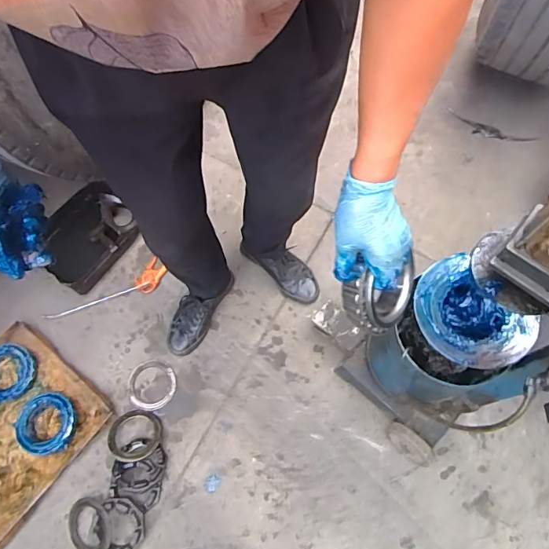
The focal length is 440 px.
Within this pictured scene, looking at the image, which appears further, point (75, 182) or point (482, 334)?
point (75, 182)

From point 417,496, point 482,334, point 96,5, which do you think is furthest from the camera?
point 417,496

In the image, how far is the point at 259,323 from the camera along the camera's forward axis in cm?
116.8

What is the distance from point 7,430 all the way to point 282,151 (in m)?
0.981

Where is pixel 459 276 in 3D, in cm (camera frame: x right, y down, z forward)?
(30.0, 0.3, 72.9)

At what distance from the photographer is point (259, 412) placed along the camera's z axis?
1083mm

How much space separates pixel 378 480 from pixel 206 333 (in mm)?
536

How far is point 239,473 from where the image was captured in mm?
1028

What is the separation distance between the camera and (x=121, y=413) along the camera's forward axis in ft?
3.479

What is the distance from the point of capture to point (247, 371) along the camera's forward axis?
111.3 centimetres

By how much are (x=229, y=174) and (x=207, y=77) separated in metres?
0.821

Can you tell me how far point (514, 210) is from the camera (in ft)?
4.276

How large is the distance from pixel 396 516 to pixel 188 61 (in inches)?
39.84

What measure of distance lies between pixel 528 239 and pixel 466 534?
78.5 cm

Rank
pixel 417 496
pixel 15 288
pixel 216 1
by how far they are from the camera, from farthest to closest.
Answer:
pixel 15 288 > pixel 417 496 > pixel 216 1

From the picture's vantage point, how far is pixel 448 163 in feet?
4.475

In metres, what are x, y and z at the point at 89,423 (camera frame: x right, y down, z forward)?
(-0.451, 0.363, 1.065)

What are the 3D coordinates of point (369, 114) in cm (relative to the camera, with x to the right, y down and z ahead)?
(9.1, -15.4, 42.8)

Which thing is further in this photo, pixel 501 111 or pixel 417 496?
pixel 501 111

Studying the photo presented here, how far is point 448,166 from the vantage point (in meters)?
1.360

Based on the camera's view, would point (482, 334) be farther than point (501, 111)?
No

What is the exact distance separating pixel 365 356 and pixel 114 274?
70.9 centimetres

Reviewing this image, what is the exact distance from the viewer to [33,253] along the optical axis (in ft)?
1.643
